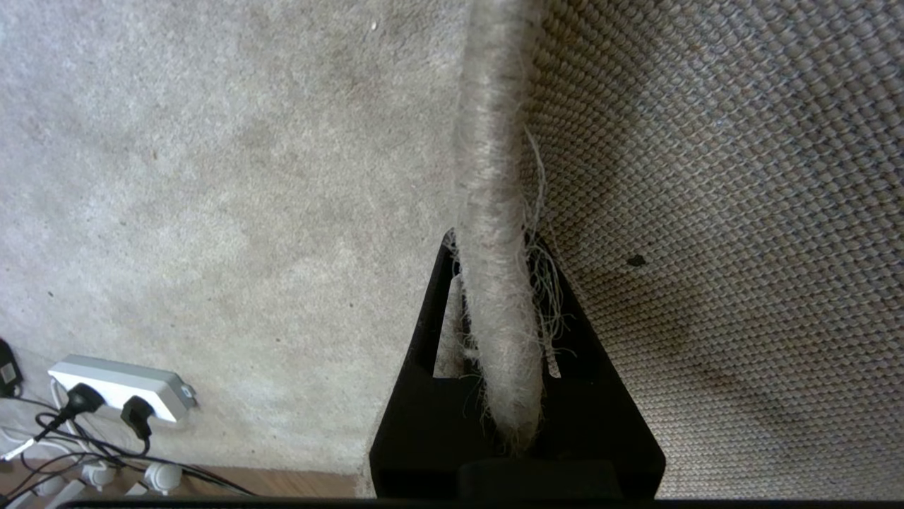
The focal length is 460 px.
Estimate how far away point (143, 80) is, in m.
0.304
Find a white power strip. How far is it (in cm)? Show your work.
Location: (121, 384)
Opposite edges: (116, 409), (128, 364)
Size in the image = sqrt((128 - 116)^2 + (409 - 364)^2) = 47 px
True size ≈ 6.0 cm
Depth = focal length * true size / size in the image = 460 * 6.0 / 47 = 58.7 cm
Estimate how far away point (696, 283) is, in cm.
19.9
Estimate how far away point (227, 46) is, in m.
0.269
